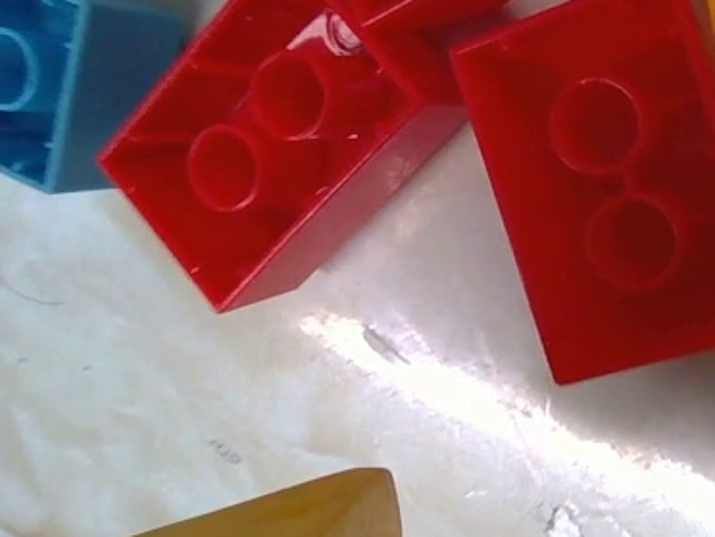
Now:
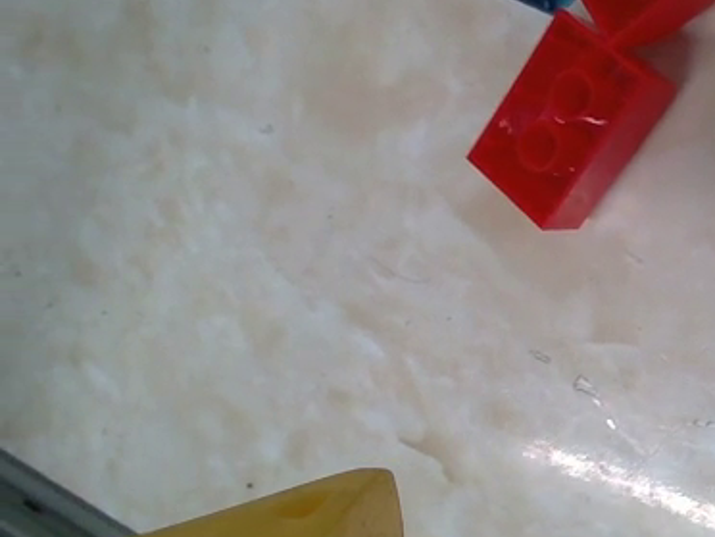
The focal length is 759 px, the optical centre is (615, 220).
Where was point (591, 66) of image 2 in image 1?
[329, 53]
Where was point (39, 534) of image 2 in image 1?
out of view
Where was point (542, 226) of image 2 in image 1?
[223, 302]
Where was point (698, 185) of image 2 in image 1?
[493, 259]
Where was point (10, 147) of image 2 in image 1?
out of view
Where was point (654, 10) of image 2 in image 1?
out of view
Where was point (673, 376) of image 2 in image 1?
[420, 521]
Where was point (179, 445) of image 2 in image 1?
out of view
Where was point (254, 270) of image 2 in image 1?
out of view
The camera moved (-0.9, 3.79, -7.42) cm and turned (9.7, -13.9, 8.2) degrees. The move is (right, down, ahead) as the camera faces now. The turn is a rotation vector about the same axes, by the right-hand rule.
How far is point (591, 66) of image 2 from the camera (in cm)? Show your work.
Match in image 1: (329, 53)
Lens distortion: small
With the camera's turn undone = (329, 53) rotated by (-9.7, 13.9, -8.2) degrees = (518, 217)
Parallax in y = 217 − 66 = 151 px
Pixels from centre = 217 − 220 = -3 px
Depth = (focal length × move down − pixels from centre × move ahead) ÷ parallax = (759 × 3.79 − (-3) × (-7.42)) ÷ 151 = (2876.61 − 22.26) ÷ 151 = 2854.35 ÷ 151 = 18.9 cm
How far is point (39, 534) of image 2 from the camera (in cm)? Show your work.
Match in image 1: out of view, so can't triangulate
Depth by eye ≈ 34.1 cm
